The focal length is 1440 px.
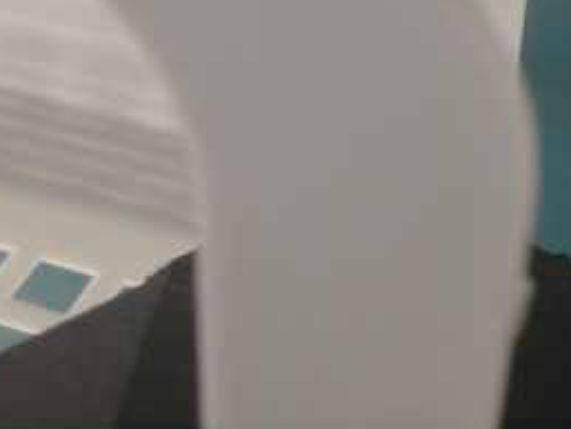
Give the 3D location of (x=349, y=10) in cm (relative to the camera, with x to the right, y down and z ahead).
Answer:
(0.3, -1.1, 7.7)

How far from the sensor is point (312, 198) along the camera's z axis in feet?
0.272

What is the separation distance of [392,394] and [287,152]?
0.018m

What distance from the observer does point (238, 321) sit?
0.088m

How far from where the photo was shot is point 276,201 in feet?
0.273

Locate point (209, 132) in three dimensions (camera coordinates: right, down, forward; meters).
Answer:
(-0.004, -0.005, 0.081)

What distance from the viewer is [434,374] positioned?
0.088m

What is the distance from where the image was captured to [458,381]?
0.289 feet

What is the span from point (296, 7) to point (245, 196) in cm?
1.2

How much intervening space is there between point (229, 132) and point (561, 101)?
1.403 ft

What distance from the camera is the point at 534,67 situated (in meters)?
0.494

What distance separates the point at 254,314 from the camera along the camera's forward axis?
3.44 inches

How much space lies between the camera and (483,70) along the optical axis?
0.078 m

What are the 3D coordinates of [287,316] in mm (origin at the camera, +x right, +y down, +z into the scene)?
(0, 6, 87)

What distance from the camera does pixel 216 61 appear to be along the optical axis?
7.9cm
